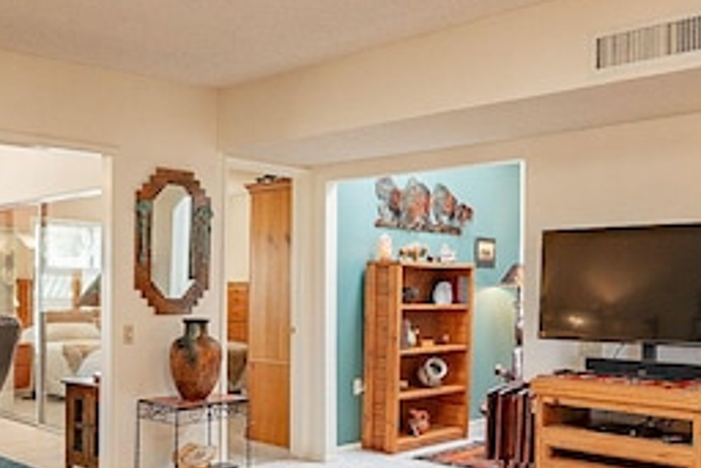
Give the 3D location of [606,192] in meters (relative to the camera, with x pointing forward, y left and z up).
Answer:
(4.68, -1.30, 0.20)

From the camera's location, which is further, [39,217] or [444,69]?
[39,217]

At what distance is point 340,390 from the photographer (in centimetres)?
611

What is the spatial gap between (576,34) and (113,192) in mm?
2611

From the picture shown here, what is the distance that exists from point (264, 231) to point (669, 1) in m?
3.42

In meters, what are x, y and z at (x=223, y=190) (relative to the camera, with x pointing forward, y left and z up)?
(5.39, 0.88, 0.29)

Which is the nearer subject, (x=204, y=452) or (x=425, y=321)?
(x=204, y=452)

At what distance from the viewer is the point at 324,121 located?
470 centimetres

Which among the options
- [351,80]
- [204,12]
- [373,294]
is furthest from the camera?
[373,294]

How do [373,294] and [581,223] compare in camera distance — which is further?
[373,294]

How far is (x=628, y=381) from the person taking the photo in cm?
401

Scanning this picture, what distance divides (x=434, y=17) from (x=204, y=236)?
81.4 inches

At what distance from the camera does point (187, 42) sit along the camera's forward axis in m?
4.22

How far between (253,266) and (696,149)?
3.16 m

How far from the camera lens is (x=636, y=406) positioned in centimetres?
389

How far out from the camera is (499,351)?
7.72 metres

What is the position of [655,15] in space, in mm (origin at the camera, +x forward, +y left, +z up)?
(3601, -1162, 858)

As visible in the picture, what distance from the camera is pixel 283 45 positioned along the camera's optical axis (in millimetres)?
4335

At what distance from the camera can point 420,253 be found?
6683mm

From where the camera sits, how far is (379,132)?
4.73 metres

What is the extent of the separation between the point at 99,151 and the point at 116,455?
183 centimetres

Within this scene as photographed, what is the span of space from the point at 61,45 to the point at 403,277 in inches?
131

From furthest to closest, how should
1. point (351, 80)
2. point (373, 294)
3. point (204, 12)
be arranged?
1. point (373, 294)
2. point (351, 80)
3. point (204, 12)
